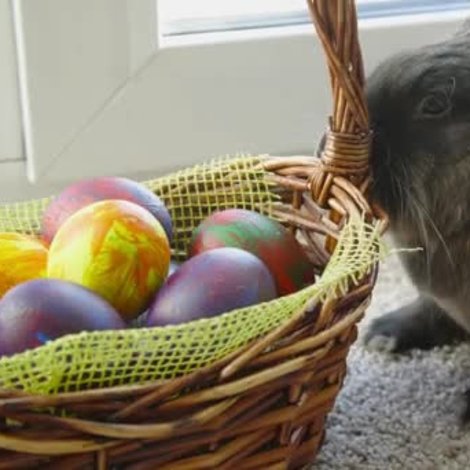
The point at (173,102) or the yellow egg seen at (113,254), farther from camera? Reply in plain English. The point at (173,102) is more distant.
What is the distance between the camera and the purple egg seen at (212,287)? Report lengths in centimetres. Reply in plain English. Estimated at 64.9 centimeters.
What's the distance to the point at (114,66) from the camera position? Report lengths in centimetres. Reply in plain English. Maybe 89.7 centimeters.
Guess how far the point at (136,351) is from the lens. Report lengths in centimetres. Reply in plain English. 59.7 centimeters from the camera.
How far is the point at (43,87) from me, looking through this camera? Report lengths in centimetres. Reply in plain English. The point at (43,87) sits about 88.5 centimeters away.
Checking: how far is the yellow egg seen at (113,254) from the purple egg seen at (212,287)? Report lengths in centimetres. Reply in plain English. About 4.6 centimeters.
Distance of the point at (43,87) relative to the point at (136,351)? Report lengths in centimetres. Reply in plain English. Roughly 32.8 centimeters in a straight line.
